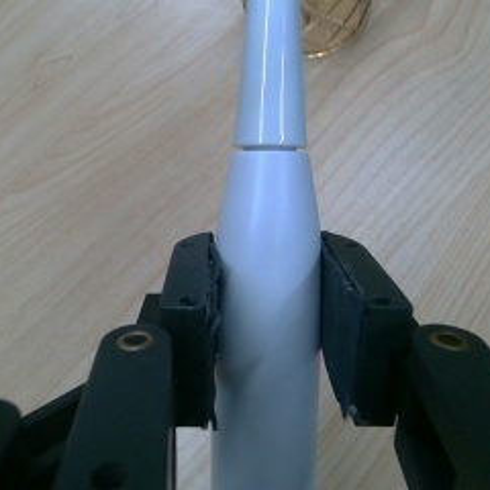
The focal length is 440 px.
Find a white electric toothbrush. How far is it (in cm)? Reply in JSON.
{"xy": [264, 437], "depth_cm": 9.4}
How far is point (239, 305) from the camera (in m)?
0.093
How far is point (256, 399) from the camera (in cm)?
9.4
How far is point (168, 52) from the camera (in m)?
0.269
